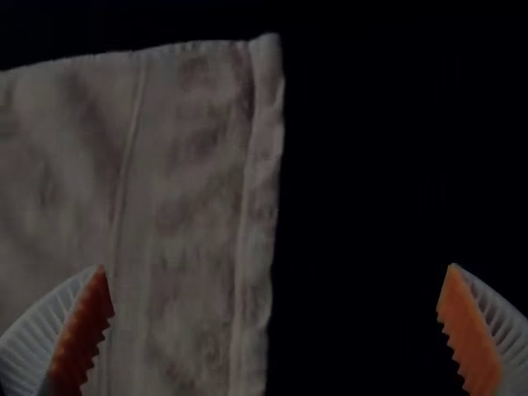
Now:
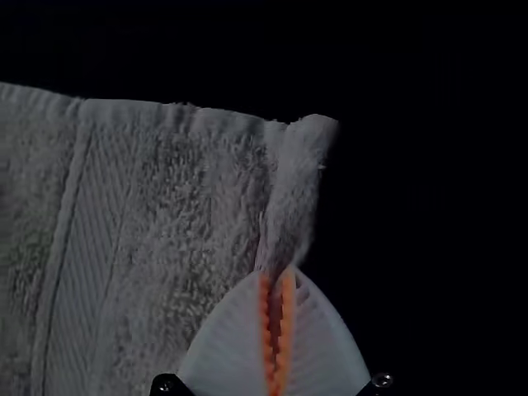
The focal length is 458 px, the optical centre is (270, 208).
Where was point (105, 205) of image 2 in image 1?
[162, 98]
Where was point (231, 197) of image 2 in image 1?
[226, 80]
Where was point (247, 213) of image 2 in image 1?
[235, 85]
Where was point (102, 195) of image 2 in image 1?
[160, 94]
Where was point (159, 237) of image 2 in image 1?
[193, 105]
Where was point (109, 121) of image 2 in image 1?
[159, 61]
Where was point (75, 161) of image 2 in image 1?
[142, 83]
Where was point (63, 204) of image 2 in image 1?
[138, 104]
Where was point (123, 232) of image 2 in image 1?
[173, 108]
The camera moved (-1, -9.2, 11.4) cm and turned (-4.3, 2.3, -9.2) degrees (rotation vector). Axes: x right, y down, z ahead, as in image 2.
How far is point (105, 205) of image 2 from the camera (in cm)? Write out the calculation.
In image 1: (162, 98)
Lens distortion: too large to triangulate
Depth by eye ≈ 13.0 cm
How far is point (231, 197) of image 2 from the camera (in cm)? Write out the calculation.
In image 1: (226, 80)
Lens distortion: too large to triangulate
Depth by eye ≈ 12.7 cm
